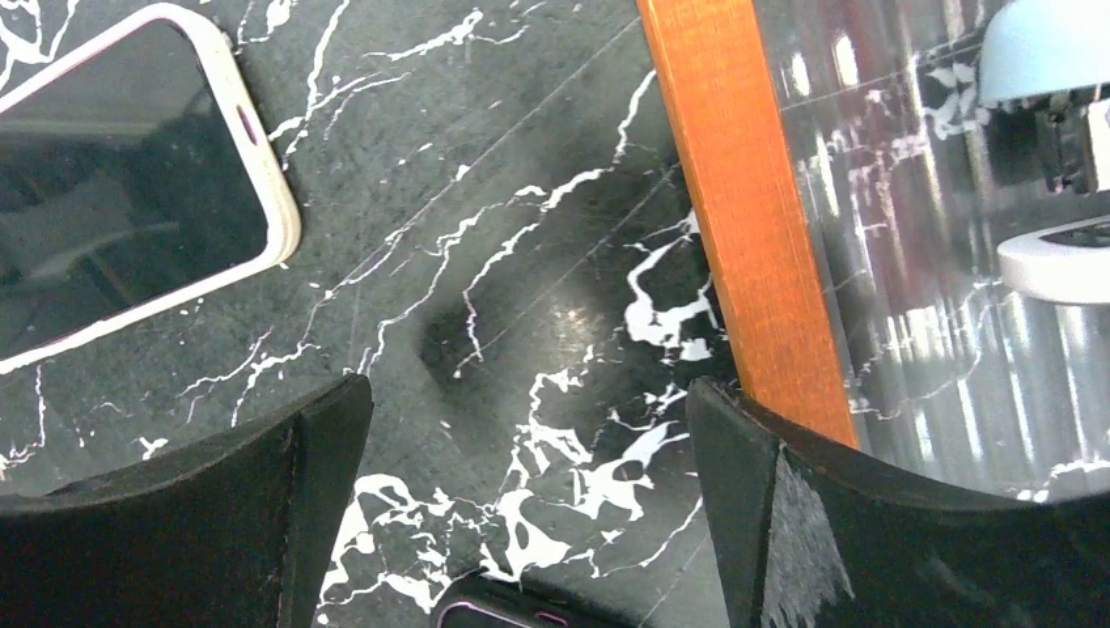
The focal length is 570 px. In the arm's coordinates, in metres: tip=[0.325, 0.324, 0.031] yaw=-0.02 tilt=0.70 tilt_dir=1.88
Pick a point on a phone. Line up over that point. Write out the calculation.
Phone: at (148, 208)
Spot straight below the gripper: (541, 370)
Gap right in the image: about -0.119 m
Gap up in the image: about 0.047 m
Image right, in the arm's axes = (cos(yaw), sin(yaw)) = (cos(-0.02), sin(-0.02)) = (1.000, -0.020)
Image up, in the arm's axes = (-sin(yaw), cos(yaw)) = (0.020, 1.000)
Move = gap right * image right + gap up * image up = -0.119 * (1.000, -0.020) + 0.047 * (0.020, 1.000) = (-0.118, 0.049) m
Target = tip + move = (0.325, 0.324) + (-0.118, 0.049) = (0.207, 0.373) m
Length of the move = sqrt((-0.118)^2 + 0.049^2) = 0.128 m
Lined up already (within 0.02 m)? 0.128 >= 0.02, so no
